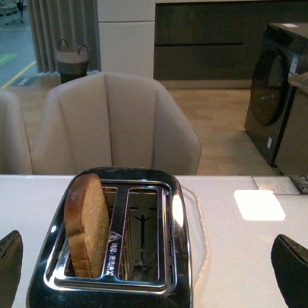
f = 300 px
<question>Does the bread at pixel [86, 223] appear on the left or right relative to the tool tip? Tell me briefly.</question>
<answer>Left.</answer>
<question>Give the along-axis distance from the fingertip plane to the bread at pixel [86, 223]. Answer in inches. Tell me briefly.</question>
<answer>6.2 inches in the pointing direction.</answer>
